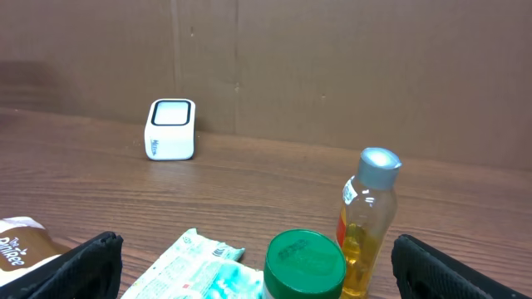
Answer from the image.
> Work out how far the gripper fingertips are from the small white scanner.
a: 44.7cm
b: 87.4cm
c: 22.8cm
a: 44.7cm
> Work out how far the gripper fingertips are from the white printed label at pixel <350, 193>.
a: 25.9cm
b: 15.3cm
b: 15.3cm
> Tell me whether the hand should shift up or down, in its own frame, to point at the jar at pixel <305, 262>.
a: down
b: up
a: down
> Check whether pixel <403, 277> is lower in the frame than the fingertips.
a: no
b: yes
b: yes
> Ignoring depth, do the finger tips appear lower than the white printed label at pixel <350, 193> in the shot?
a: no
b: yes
b: yes
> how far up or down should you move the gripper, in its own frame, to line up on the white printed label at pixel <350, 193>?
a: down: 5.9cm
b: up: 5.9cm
a: down: 5.9cm
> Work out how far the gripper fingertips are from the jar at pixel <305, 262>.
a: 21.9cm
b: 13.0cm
b: 13.0cm
